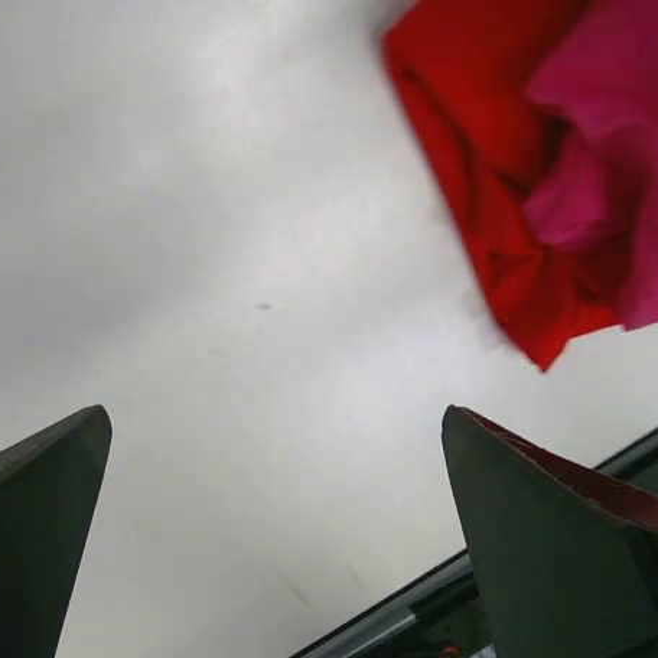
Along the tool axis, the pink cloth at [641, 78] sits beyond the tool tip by 6.2 inches.
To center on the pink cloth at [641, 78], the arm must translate right.
